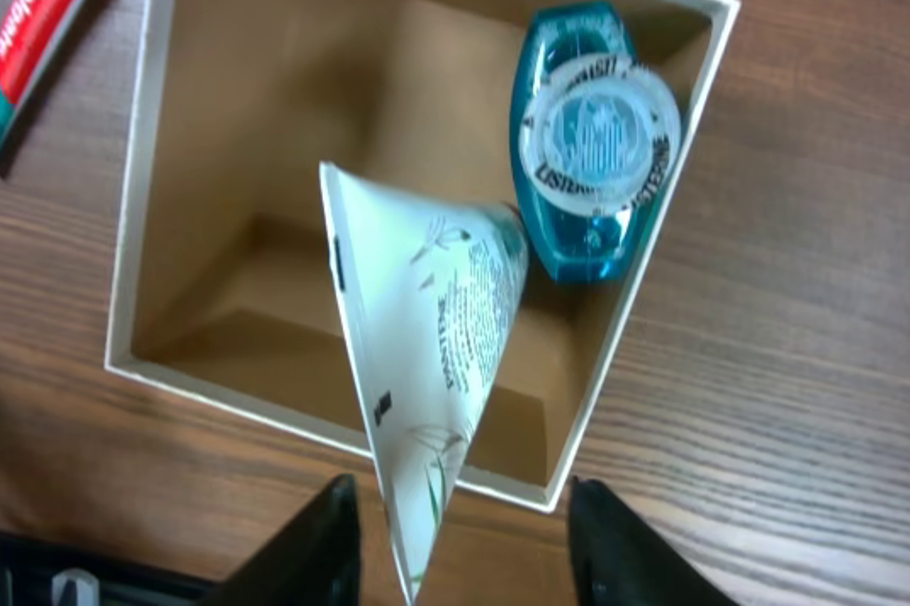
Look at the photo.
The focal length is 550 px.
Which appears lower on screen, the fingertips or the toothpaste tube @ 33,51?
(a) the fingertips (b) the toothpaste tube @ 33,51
(a) the fingertips
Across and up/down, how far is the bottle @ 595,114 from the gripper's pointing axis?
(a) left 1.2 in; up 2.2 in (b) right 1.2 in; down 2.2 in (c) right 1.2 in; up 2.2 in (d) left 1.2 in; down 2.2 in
(c) right 1.2 in; up 2.2 in
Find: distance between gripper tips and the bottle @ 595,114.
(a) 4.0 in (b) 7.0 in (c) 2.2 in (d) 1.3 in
(a) 4.0 in
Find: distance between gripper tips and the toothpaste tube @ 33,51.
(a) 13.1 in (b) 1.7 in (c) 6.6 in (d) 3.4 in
(a) 13.1 in
